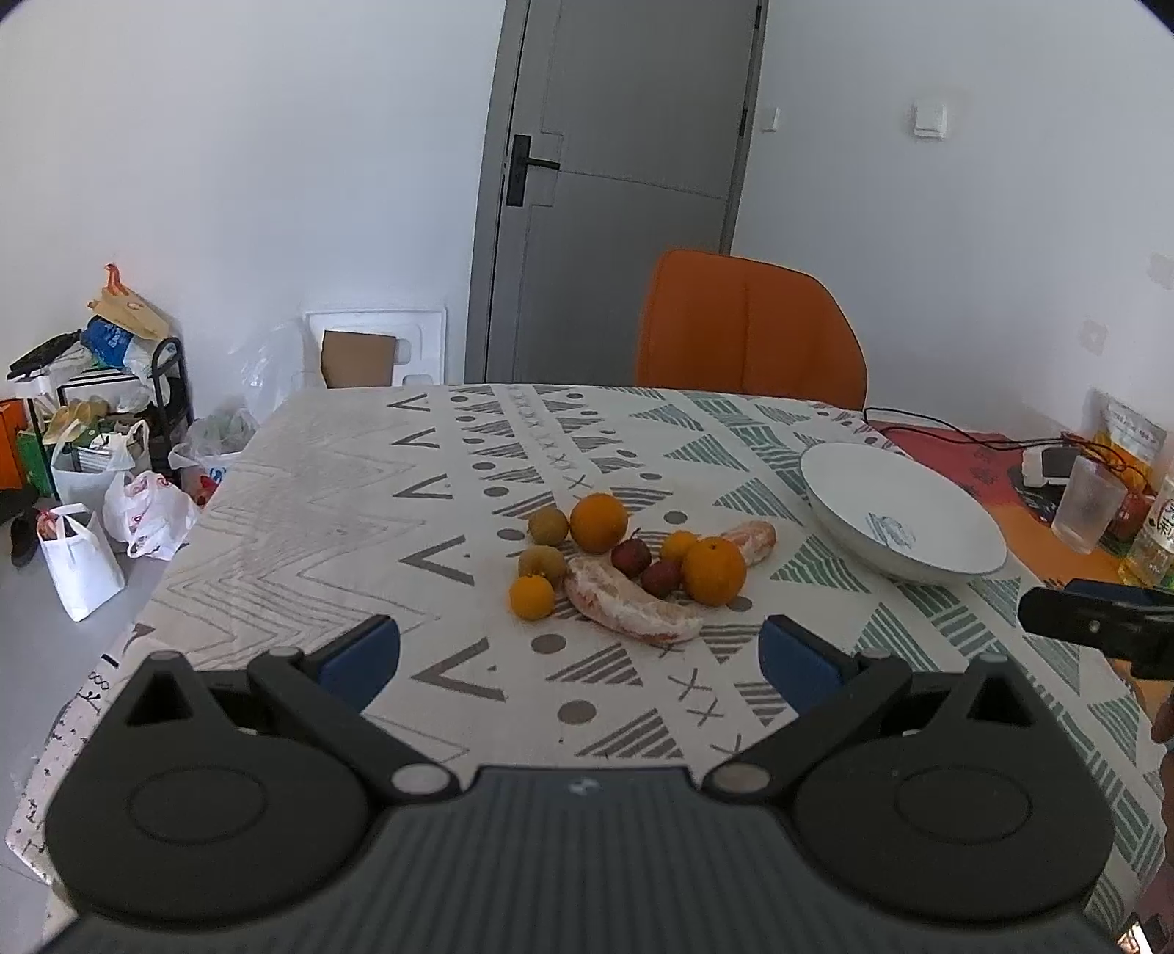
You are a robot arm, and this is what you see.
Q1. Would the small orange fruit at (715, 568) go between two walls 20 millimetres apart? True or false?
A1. false

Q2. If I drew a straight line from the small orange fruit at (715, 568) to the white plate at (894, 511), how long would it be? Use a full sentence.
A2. Measured point to point, the small orange fruit at (715, 568) and the white plate at (894, 511) are 253 millimetres apart.

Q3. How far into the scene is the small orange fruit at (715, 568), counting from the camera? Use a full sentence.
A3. The small orange fruit at (715, 568) has a depth from the camera of 315 millimetres.

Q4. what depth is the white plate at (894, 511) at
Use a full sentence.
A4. In camera coordinates, the white plate at (894, 511) has a depth of 451 millimetres.

